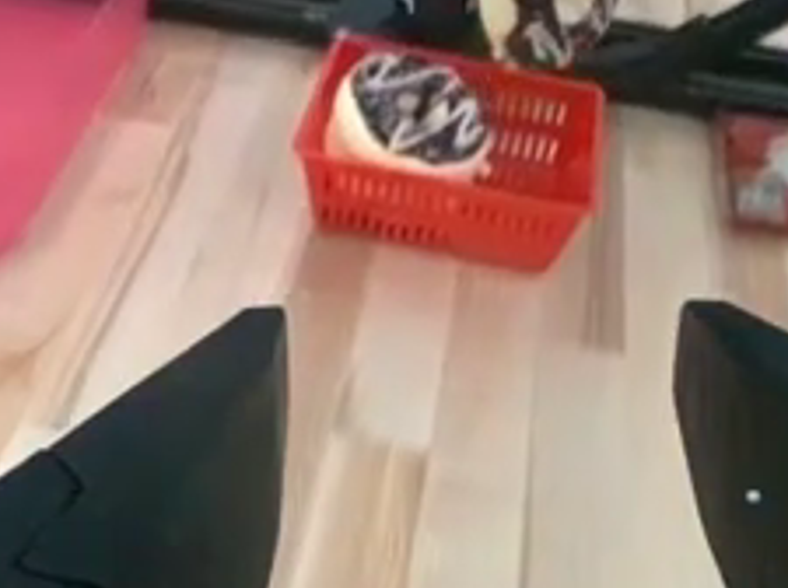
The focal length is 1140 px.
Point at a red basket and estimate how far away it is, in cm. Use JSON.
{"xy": [499, 222], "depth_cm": 58.3}
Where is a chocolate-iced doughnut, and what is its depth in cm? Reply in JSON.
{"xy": [404, 106], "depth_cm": 58.6}
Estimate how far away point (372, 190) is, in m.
0.584
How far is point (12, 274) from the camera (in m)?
0.567
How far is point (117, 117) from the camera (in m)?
0.677
